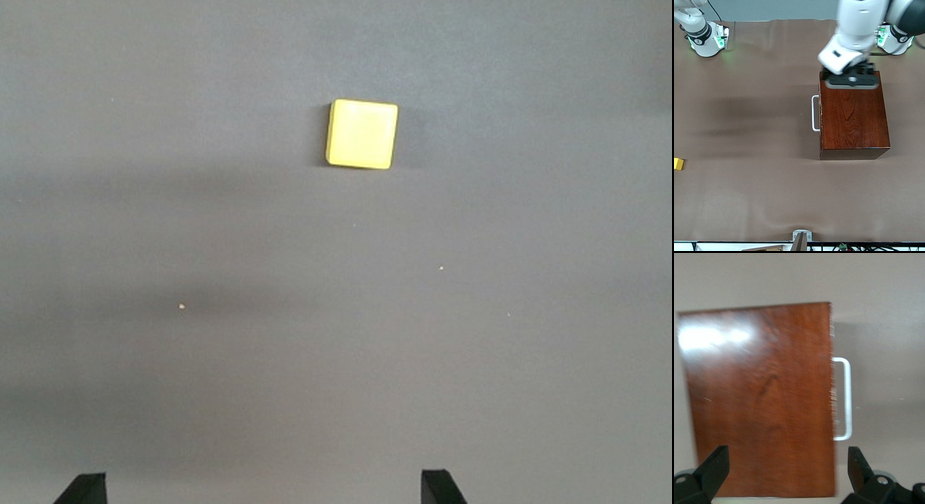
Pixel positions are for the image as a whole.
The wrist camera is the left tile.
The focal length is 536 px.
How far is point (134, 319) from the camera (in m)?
0.509
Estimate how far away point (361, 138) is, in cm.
42.1
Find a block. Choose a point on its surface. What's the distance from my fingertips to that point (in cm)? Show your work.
Where the fingertips would meet: pixel (264, 481), depth ≈ 16.4 cm
Block: pixel (362, 136), depth ≈ 42.0 cm
Forward = object depth - fingertip depth = 42.0 - 16.4 = 25.6 cm
Right of the fingertips ≈ 6.0 cm
Down from the fingertips ≈ -17.8 cm
Straight-line distance = √(forward² + right² + down²) = √(25.6² + 6.0² + (-17.8)²) = 31.8 cm
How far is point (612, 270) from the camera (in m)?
0.493
